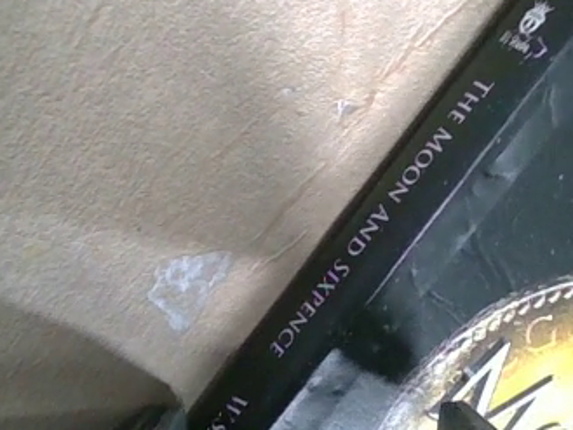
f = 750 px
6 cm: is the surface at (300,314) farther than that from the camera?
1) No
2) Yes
2
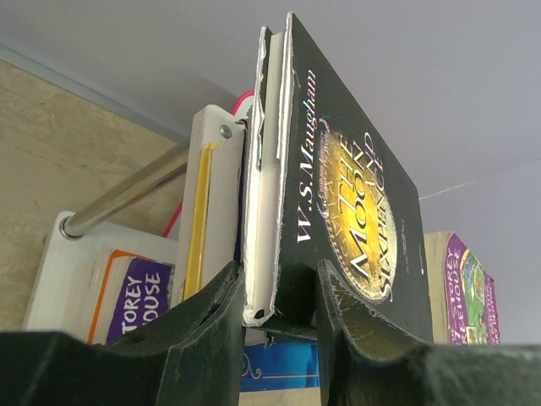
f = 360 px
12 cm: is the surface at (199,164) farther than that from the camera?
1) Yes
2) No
1
